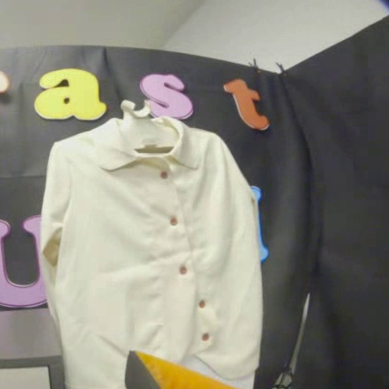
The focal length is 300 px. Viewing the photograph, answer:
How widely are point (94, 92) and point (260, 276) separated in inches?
31.74

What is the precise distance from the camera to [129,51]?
1076 millimetres

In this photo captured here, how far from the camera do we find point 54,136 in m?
0.83

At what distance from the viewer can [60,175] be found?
0.51 m

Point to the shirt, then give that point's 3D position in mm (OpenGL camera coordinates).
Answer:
(152, 258), at (-71, -127, -510)

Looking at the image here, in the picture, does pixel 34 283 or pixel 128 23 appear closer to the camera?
pixel 34 283

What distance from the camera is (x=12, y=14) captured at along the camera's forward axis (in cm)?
156.7

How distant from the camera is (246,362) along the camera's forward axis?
1.735 feet

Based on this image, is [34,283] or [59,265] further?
[34,283]

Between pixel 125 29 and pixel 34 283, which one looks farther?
pixel 125 29

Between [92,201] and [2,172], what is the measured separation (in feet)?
1.42

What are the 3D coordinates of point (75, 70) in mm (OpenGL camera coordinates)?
(-364, 516, -922)

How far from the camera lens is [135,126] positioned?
62.6 cm

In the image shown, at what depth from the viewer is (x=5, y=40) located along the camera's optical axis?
1767mm

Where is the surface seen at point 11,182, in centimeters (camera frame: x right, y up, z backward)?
(-51.3, 5.1, -73.6)

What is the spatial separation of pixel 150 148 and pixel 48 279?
1.184 feet

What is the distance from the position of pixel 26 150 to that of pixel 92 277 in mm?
557

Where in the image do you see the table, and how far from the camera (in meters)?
[2, 335], 0.324 meters

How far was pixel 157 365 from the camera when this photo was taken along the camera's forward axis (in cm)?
12.4
